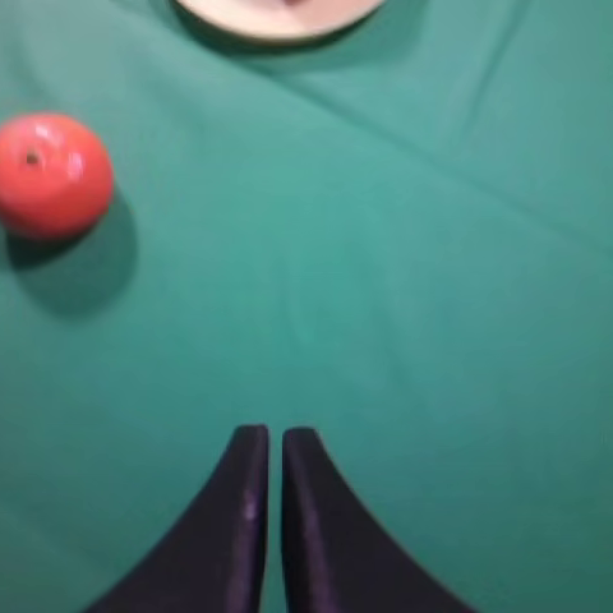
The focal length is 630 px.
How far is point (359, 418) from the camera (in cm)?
37.4
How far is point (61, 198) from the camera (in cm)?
35.1
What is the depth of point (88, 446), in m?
0.370
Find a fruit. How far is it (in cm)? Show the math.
Position in the image: (46, 174)
Opposite edges: (45, 113), (45, 240)
Apparent span = 240 - 113 = 127 px
True span ~ 7.2 cm
Depth = focal length * true span / apparent span = 630 * 7.2 / 127 = 35.7 cm
